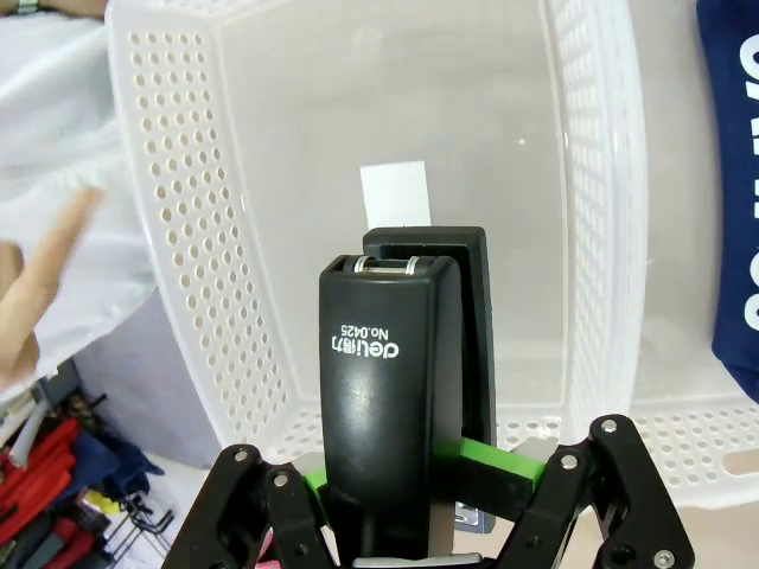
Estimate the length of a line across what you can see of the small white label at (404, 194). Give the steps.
True size ≈ 3.5 cm
Endpoints: (363, 199), (427, 192)
Size in pixels = √((427 − 363)² + (199 − 192)²) = 64 px
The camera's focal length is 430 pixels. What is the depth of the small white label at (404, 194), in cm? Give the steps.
Distance from the camera = focal length × true size ÷ size in pixels = 430 × 3.5 ÷ 64 = 23.5 cm
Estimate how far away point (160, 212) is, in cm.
19.6
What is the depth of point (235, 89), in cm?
22.4
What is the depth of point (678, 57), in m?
0.15
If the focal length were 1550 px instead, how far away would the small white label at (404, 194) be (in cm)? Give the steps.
Distance from the camera = focal length × true size ÷ size in pixels = 1550 × 3.5 ÷ 64 = 84.8 cm
